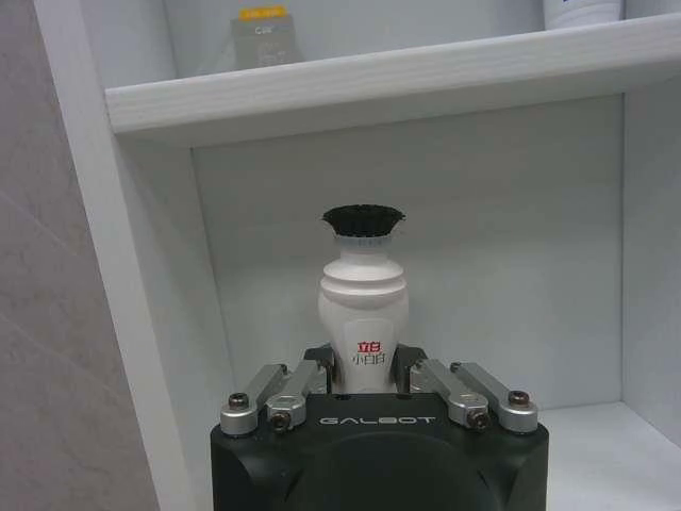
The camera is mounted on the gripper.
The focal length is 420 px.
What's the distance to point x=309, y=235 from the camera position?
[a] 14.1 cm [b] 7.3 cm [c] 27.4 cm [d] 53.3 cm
c
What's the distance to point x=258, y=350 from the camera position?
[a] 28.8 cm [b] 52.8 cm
a
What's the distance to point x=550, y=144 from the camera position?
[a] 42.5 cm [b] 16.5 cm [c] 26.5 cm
c
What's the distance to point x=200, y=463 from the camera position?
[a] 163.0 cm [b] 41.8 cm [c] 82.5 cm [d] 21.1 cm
d
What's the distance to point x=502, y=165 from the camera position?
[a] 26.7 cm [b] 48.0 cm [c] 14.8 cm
a
